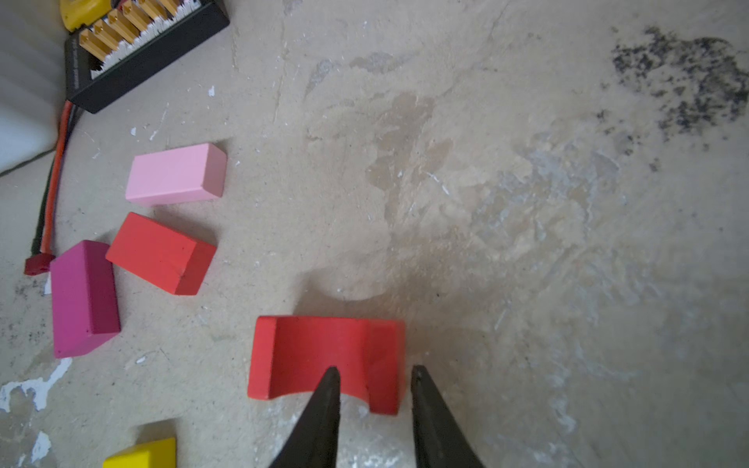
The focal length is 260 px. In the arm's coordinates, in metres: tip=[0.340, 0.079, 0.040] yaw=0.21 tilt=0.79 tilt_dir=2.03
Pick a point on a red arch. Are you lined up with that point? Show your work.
Red arch: pixel (320, 352)
Going straight down, the gripper lands at: (373, 380)
Error right in the picture ~ -0.025 m
Error up in the picture ~ 0.008 m
Picture right, in the arm's axes = (cos(yaw), sin(yaw)) = (cos(0.21), sin(0.21)) = (0.978, 0.208)
Picture up, in the arm's axes = (-sin(yaw), cos(yaw)) = (-0.208, 0.978)
Move = error right * picture right + error up * picture up = -0.025 * (0.978, 0.208) + 0.008 * (-0.208, 0.978) = (-0.026, 0.003) m
New position = tip + move = (0.340, 0.079) + (-0.026, 0.003) = (0.314, 0.082) m
Length of the move = sqrt((-0.026)**2 + 0.003**2) = 0.026 m
Lined up (within 0.02 m)? 0.026 >= 0.02, so no
